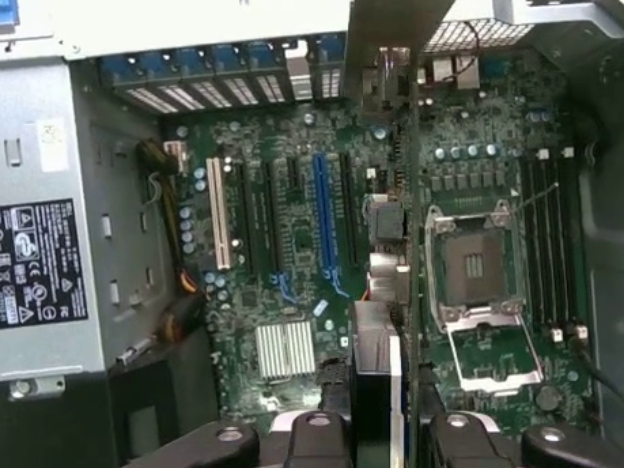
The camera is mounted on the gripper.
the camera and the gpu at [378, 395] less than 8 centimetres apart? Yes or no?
no
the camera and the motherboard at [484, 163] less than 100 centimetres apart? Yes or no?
yes
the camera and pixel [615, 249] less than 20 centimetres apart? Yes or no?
no
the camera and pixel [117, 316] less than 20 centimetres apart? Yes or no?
no
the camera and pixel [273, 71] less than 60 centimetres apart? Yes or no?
yes
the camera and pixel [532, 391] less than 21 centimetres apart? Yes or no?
no
